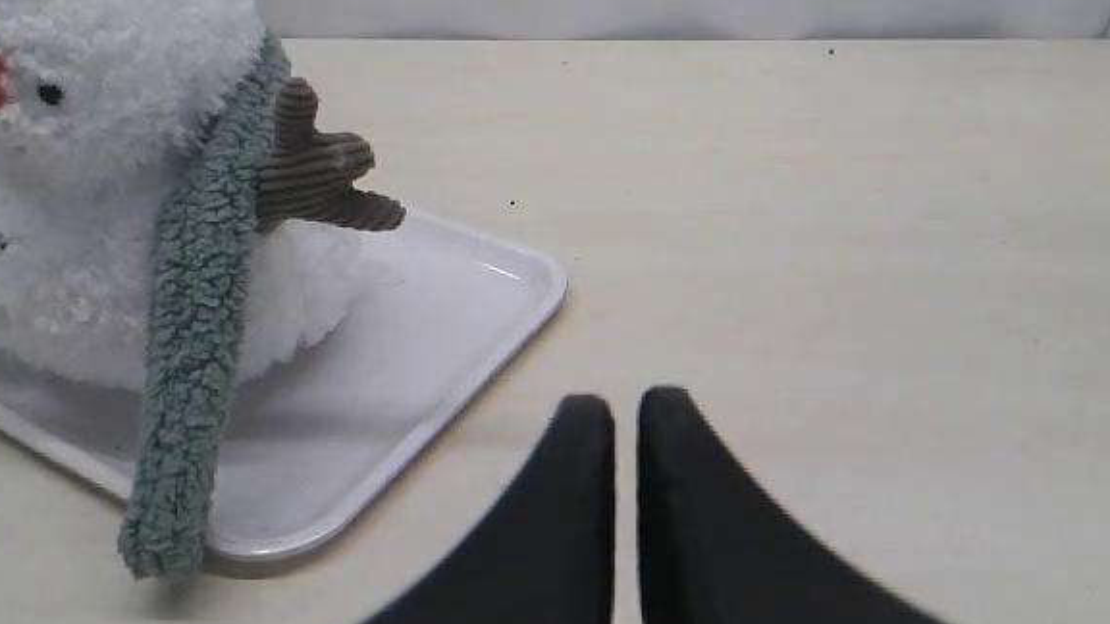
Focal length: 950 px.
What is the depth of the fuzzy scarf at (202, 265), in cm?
30.7
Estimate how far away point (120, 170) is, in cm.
30.9
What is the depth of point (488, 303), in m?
0.44
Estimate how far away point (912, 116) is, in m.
0.59
